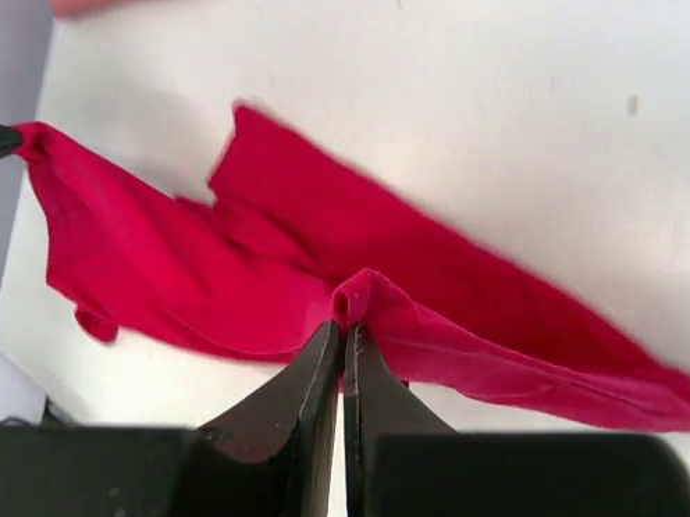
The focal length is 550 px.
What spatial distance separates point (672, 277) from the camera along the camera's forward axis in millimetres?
333

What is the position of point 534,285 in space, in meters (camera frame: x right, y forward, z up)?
(0.133, 0.376, -0.019)

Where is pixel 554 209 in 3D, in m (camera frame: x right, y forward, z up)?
(0.146, 0.374, 0.034)

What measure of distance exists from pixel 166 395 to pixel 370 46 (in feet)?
1.336

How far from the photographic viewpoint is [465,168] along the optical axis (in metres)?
0.412

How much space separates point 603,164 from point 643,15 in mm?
99

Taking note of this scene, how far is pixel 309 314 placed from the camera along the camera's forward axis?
17.61 inches

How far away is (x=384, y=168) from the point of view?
1.475ft

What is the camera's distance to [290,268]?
46.8 cm

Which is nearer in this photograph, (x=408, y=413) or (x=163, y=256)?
(x=408, y=413)

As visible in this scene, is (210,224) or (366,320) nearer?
(366,320)

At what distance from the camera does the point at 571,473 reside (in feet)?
0.101

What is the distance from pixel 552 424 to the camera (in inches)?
14.33

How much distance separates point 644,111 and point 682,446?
0.214 meters

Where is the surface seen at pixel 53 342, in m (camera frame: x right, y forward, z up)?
(-0.372, 0.704, -0.108)

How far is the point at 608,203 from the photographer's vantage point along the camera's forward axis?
35.5cm

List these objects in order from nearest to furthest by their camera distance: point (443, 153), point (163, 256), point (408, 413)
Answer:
point (408, 413) → point (443, 153) → point (163, 256)

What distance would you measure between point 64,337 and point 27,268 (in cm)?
12.5

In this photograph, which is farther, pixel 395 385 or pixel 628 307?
pixel 628 307

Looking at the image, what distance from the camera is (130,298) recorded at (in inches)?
20.86

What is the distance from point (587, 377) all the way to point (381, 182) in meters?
0.221

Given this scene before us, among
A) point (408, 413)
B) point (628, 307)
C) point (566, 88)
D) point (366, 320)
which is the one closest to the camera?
point (408, 413)

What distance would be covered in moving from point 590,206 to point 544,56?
113 millimetres
